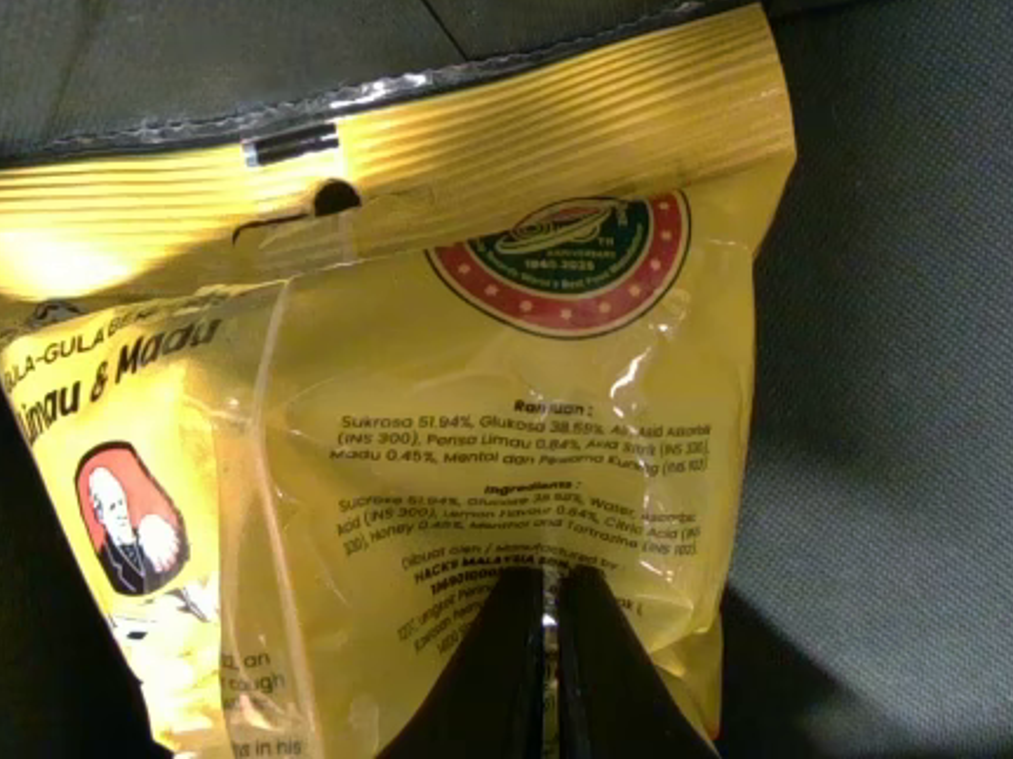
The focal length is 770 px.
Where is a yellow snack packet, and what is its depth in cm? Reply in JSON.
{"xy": [386, 398], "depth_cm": 8.8}
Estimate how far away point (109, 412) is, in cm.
10.1
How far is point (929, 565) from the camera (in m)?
0.113
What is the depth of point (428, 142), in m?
0.106
